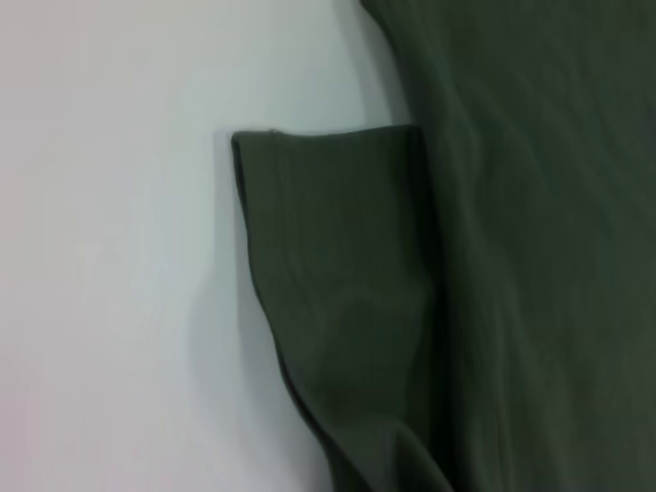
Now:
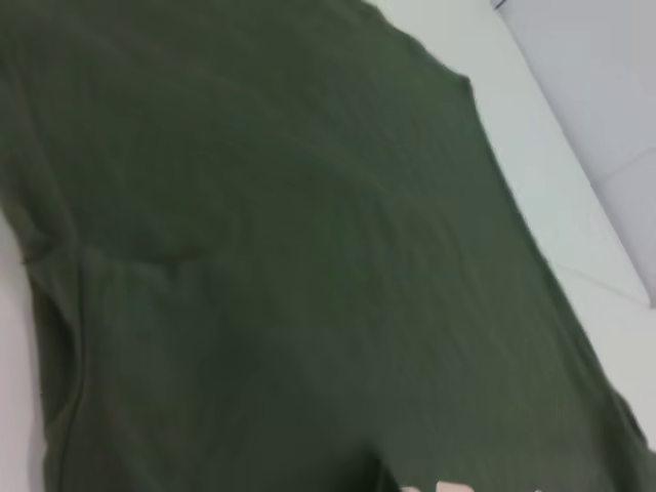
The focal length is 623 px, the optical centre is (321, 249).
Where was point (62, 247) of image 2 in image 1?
[450, 87]
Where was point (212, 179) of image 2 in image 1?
[556, 18]
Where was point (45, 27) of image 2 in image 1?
out of view
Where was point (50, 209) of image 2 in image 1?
[437, 53]
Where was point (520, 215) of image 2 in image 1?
out of view
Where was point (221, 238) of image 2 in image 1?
[567, 78]
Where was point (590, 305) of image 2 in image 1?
out of view
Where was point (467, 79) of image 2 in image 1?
out of view
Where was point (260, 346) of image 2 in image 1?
[605, 183]
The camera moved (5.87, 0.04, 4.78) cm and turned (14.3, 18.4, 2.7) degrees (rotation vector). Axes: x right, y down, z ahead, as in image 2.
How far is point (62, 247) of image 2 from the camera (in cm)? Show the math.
Same point in image 1: (450, 87)
Lens distortion: small
Corrected for the turn = (450, 87) rotated by (-14.3, -18.4, -2.7) degrees = (242, 247)
Shift in x = 242 − 62 = 180 px
Pixels from centre = 242 − 321 = -79 px
Depth = (focal length × move right − pixels from centre × move ahead) ÷ shift = (623 × 5.87 − (-79) × 4.78) ÷ 180 = (3657.01 − (-377.62)) ÷ 180 = 4034.63 ÷ 180 = 22.4 cm
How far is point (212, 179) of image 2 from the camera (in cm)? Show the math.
Same point in image 1: (556, 18)
Lens distortion: small
Corrected for the turn = (556, 18) rotated by (-14.3, -18.4, -2.7) degrees = (332, 187)
Shift in x = 332 − 212 = 120 px
Pixels from centre = 332 − 321 = 11 px
Depth = (focal length × move right − pixels from centre × move ahead) ÷ shift = (623 × 5.87 − 11 × 4.78) ÷ 120 = (3657.01 − 52.58) ÷ 120 = 3604.43 ÷ 120 = 30.0 cm
